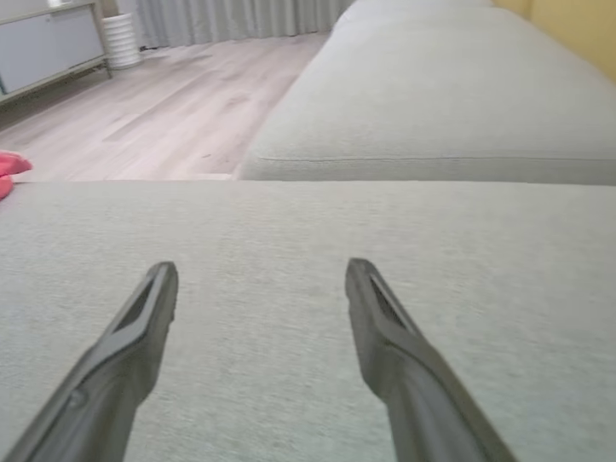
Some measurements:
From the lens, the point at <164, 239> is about 32.4 cm away.
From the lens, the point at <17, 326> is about 25.1 cm away.
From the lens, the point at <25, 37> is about 211.2 cm away.
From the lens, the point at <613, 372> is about 20.6 cm away.
